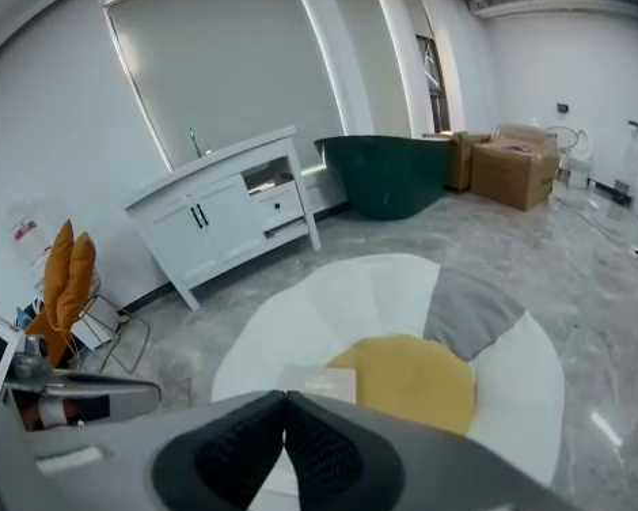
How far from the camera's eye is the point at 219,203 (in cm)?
102.1

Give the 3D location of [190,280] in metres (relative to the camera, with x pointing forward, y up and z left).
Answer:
(1.068, -0.128, 0.755)

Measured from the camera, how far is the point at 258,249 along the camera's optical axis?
4.017ft

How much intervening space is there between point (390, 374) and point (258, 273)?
1101mm

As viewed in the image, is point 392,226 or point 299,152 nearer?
point 392,226

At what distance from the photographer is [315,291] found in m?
0.695

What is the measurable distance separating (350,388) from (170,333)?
1159 mm

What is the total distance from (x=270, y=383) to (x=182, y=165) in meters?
1.571

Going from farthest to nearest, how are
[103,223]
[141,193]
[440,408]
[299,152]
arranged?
[299,152], [103,223], [141,193], [440,408]

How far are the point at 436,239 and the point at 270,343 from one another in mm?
1187

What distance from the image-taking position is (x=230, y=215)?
3.521ft

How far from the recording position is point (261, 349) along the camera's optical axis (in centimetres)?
52.2

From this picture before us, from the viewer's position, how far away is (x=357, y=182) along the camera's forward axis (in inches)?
56.76

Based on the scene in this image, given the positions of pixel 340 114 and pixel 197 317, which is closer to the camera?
pixel 197 317

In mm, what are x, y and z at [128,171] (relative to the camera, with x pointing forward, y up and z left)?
(1054, 650, 1264)

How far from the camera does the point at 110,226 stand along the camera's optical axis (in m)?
1.069

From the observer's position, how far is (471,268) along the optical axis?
97.2cm

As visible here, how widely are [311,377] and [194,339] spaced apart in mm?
845

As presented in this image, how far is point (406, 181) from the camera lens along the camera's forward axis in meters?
1.383

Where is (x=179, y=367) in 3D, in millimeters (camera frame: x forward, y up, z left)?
(759, -529, 671)

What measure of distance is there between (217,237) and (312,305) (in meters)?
0.741

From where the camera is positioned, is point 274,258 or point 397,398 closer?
point 397,398

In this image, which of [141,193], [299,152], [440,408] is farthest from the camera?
[299,152]
